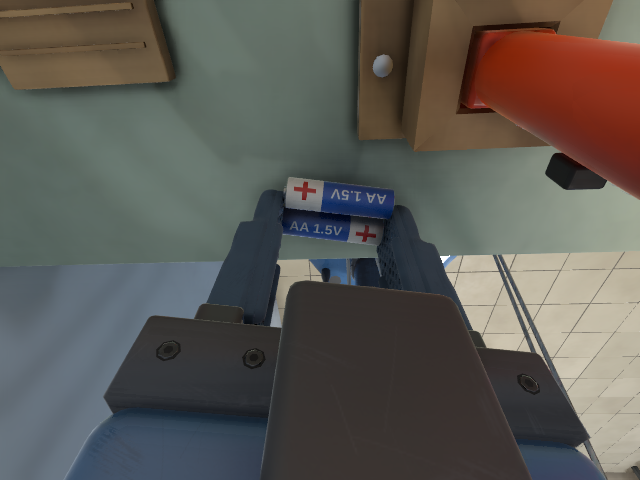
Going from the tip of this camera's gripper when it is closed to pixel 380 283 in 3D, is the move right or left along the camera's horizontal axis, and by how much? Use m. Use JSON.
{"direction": "right", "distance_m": 0.021}

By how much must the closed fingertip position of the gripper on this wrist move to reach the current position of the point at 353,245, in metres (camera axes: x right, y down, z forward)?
(0.014, 0.013, 0.034)

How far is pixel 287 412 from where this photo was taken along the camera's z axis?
3.8 cm

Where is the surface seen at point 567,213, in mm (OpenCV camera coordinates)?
(139, -15, 175)

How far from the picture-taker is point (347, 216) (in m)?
0.151

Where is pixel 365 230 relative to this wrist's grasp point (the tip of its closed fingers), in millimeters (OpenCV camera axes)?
(15, 5, -9)

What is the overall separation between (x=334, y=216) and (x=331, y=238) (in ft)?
0.036

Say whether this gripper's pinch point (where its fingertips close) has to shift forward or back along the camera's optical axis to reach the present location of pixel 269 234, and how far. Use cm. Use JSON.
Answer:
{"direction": "back", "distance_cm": 3.9}

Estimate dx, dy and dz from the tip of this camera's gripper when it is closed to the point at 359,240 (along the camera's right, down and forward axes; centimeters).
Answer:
(1.3, 1.0, -0.6)

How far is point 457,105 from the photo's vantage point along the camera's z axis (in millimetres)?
109

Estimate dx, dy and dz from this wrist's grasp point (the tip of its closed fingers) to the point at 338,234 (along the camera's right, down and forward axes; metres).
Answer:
(0.002, 0.007, -0.008)

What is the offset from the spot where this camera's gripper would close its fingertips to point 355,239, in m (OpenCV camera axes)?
(0.011, 0.009, -0.007)

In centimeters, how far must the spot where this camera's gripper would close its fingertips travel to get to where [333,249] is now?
4.0

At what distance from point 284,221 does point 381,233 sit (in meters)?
0.046

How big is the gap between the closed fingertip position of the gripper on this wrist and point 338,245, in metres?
0.037

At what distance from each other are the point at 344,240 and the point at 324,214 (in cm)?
1.6

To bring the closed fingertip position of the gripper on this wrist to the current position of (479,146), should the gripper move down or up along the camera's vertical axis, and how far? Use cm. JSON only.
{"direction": "up", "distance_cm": 2.6}

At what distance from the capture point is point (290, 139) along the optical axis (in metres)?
0.154

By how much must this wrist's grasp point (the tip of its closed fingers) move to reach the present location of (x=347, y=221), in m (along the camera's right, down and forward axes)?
(0.007, 0.001, -0.009)

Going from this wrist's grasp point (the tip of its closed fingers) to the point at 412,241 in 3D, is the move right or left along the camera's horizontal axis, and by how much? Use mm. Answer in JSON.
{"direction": "right", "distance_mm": 31}
